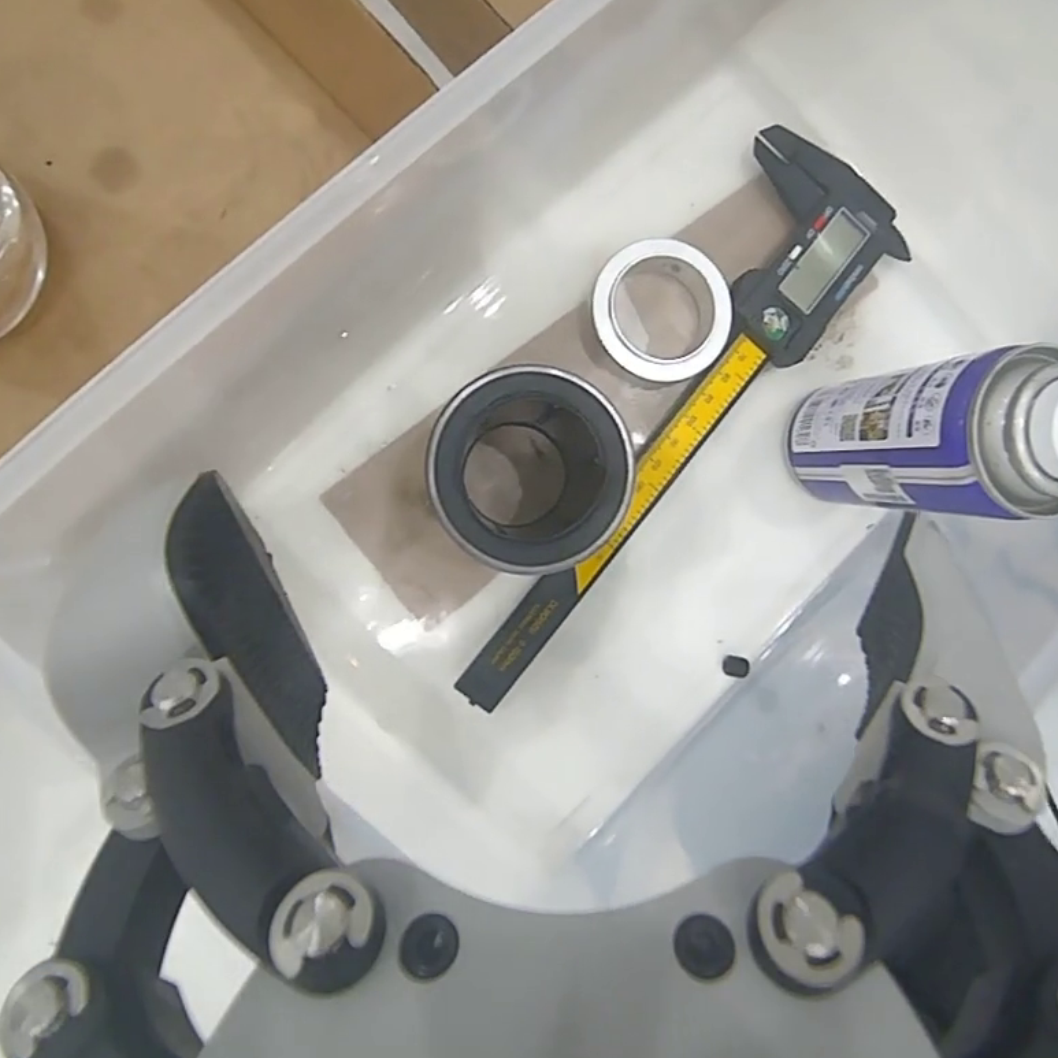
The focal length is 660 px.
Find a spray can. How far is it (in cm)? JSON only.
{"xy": [1013, 431], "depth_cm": 14.9}
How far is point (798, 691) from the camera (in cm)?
22.9
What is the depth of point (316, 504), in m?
0.221
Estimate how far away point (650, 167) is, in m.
0.239
